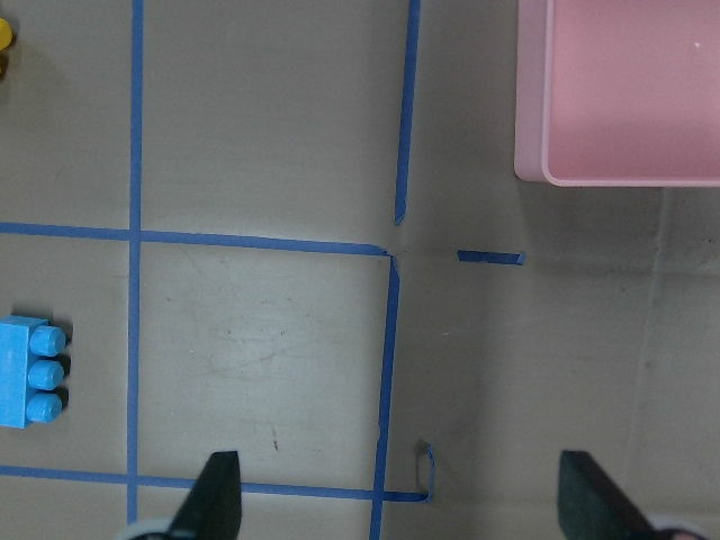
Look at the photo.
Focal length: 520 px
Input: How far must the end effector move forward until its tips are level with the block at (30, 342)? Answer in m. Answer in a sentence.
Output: The axial distance from the jaws to the block at (30, 342) is 0.298 m.
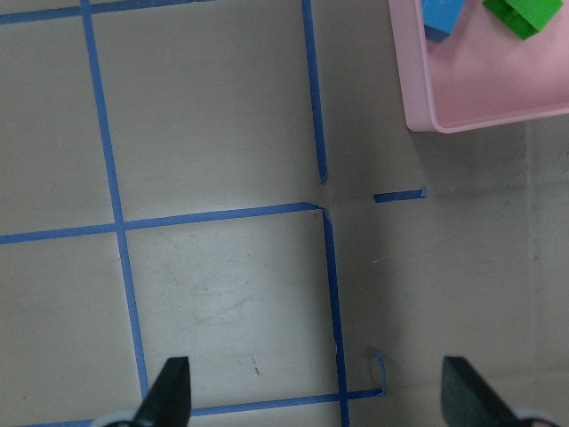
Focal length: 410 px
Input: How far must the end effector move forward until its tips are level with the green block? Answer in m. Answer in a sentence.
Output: The axial distance from the jaws to the green block is 0.288 m.
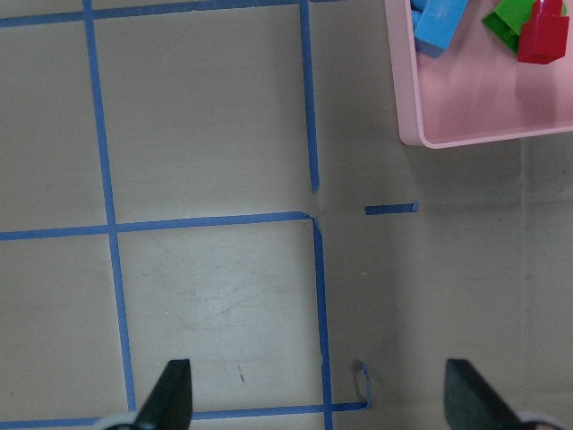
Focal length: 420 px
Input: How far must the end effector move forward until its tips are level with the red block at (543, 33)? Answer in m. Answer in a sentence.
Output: The axial distance from the jaws to the red block at (543, 33) is 0.261 m.
